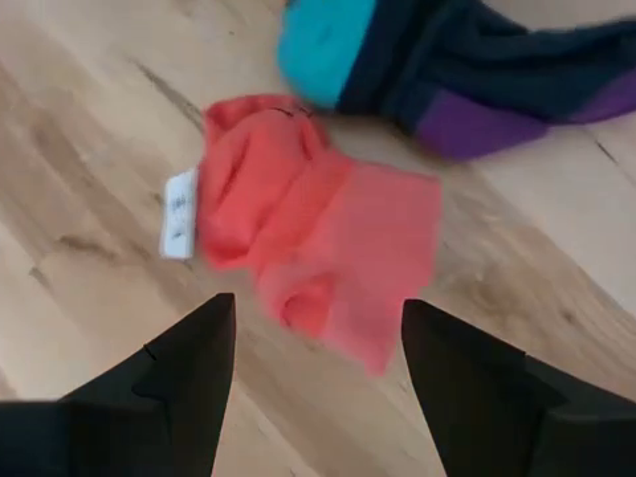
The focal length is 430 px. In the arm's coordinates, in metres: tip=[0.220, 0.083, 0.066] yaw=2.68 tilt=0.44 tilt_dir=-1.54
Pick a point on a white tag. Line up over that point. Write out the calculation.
White tag: pixel (176, 213)
Going straight down, the gripper lands at: (333, 301)
Error right in the picture ≈ -0.067 m
Error up in the picture ≈ 0.031 m
Picture right, in the arm's axes = (cos(yaw), sin(yaw)) = (cos(2.68), sin(2.68)) = (-0.895, 0.445)
Picture up, in the arm's axes = (-sin(yaw), cos(yaw)) = (-0.445, -0.895)
Move = error right × picture right + error up × picture up = -0.067 × (-0.895, 0.445) + 0.031 × (-0.445, -0.895) = (0.046, -0.058) m
Goal = tip + move = (0.220, 0.083) + (0.046, -0.058) = (0.266, 0.025) m
Length of the move = √(0.046² + (-0.058)²) = 0.074 m
Lined up before moving (within 0.02 m)? 0.074 ≥ 0.02, so no
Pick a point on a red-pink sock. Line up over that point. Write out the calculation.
Red-pink sock: pixel (313, 231)
Going straight down, the gripper lands at: (333, 301)
Error right in the picture ≈ -0.007 m
Error up in the picture ≈ 0.022 m
Picture right, in the arm's axes = (cos(yaw), sin(yaw)) = (cos(2.68), sin(2.68)) = (-0.895, 0.445)
Picture up, in the arm's axes = (-sin(yaw), cos(yaw)) = (-0.445, -0.895)
Move = error right × picture right + error up × picture up = -0.007 × (-0.895, 0.445) + 0.022 × (-0.445, -0.895) = (-0.004, -0.023) m
Goal = tip + move = (0.220, 0.083) + (-0.004, -0.023) = (0.216, 0.060) m
Length of the move = √((-0.004)² + (-0.023)²) = 0.023 m
Lined up before moving (within 0.02 m)? 0.023 ≥ 0.02, so no
